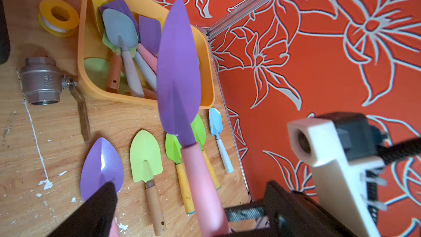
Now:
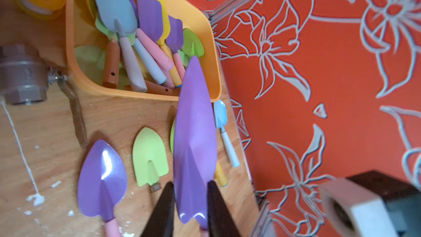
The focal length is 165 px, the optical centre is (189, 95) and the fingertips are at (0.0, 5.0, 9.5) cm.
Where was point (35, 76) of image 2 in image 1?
[52, 81]
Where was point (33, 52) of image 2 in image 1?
[52, 62]
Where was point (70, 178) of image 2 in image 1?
[75, 169]
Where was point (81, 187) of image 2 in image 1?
[83, 177]
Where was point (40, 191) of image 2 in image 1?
[49, 178]
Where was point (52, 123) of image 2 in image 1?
[62, 121]
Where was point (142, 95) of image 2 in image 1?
[140, 100]
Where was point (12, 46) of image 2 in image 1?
[36, 58]
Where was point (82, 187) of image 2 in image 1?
[84, 177]
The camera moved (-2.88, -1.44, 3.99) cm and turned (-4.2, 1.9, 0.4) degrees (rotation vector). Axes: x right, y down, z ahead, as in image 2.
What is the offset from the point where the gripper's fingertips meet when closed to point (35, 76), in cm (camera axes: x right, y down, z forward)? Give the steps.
Match in image 1: (52, 81)
Lens distortion: small
Without the rotation = (52, 81) rotated by (4.2, -1.9, -0.4) degrees = (41, 69)
Parallax in y = 69 - 76 = -7 px, too small to triangulate
Depth by eye ≈ 19.8 cm
Right of the camera = (x - centre x) * depth / focal length = (35 - 189) * 19.8 / 165 = -18.5 cm
Down from the camera = (y - centre y) * depth / focal length = (76 - 95) * 19.8 / 165 = -2.3 cm
Offset = (right, down, depth) - fingertips = (-18.5, -2.3, 19.8) - (0.0, 5.0, 9.5) = (-18.5, -7.3, 10.3) cm
Between the fingers? no
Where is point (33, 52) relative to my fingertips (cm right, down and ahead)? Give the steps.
Match in image 1: (52, 62)
Lens distortion: small
Without the rotation = (52, 62) rotated by (4.2, -1.9, -0.4) degrees = (40, 49)
Parallax in x = 40 - 33 = 7 px, too small to triangulate
Depth by eye ≈ 20.5 cm
Right of the camera ≈ -19.3 cm
Down from the camera ≈ -5.1 cm
Offset = (right, down, depth) - fingertips = (-19.3, -5.1, 20.5) - (0.0, 5.0, 9.5) = (-19.3, -10.1, 11.0) cm
Between the fingers? no
